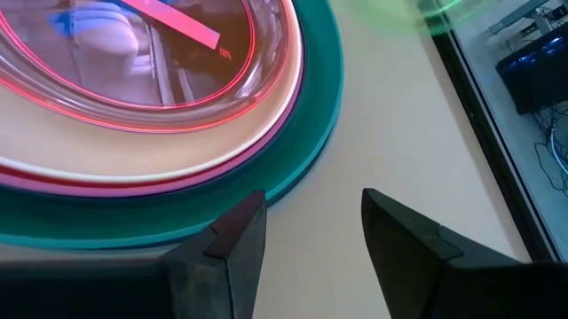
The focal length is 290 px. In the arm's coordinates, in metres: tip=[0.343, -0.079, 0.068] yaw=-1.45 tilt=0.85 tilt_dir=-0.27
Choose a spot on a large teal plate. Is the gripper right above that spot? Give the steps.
Large teal plate: at (46, 221)
Going straight down, the gripper lands at: (252, 237)
Error right in the picture ≈ -0.089 m
Error up in the picture ≈ -0.006 m (measured in the arm's xy plane; from this camera angle, the point appears above the landing spot)
Picture right, in the arm's axes = (cos(yaw), sin(yaw)) = (cos(-1.45), sin(-1.45)) = (0.121, -0.993)
Picture up, in the arm's axes = (-sin(yaw), cos(yaw)) = (0.993, 0.121)
Move = error right × picture right + error up × picture up = -0.089 × (0.121, -0.993) + (-0.006) × (0.993, 0.121) = (-0.017, 0.088) m
New position = tip + move = (0.343, -0.079) + (-0.017, 0.088) = (0.326, 0.009) m
Distance to move = √((-0.017)² + 0.088²) = 0.090 m
Lined up (within 0.02 m)? 0.090 ≥ 0.02, so no
